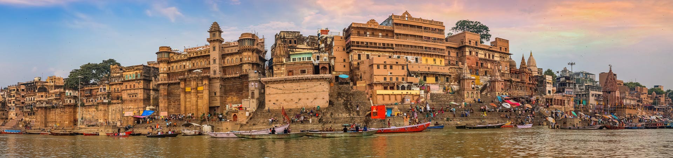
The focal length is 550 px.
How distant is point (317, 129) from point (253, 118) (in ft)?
29.0

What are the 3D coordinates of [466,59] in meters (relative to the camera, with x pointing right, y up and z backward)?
(16.99, 2.55, -72.31)

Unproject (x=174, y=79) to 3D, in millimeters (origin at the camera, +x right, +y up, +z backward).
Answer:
(-20579, -67, -69812)

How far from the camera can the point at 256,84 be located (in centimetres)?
6188

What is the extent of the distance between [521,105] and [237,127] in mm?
33405

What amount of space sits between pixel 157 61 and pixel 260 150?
4338cm

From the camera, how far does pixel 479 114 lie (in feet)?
192

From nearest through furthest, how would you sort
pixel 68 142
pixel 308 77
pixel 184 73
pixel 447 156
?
pixel 447 156 < pixel 68 142 < pixel 308 77 < pixel 184 73

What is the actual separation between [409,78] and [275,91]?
16.0 m

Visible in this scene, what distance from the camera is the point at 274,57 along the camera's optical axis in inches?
2475

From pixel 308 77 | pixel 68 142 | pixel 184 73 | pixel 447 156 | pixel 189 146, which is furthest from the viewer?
pixel 184 73

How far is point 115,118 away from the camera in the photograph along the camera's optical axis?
74750mm

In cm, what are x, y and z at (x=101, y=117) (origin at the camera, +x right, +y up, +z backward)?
(-3259, -527, -7644)

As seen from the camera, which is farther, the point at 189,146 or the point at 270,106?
the point at 270,106

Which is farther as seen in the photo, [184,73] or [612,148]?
[184,73]

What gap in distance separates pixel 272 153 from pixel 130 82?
164 ft

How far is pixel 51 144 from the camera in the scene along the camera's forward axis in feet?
140

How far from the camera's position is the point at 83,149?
120ft

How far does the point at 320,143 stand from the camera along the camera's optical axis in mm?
36000

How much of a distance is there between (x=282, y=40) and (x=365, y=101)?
772 inches

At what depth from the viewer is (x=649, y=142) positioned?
35500mm

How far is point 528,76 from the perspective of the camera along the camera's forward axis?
77750 mm
